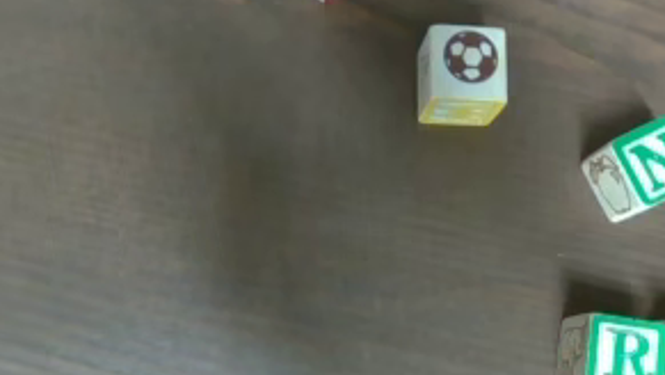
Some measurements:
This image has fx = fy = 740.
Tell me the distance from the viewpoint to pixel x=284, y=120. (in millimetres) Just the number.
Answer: 307
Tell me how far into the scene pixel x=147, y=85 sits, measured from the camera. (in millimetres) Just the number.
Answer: 307
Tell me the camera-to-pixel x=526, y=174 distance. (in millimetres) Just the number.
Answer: 309
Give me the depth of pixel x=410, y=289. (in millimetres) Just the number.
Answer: 294
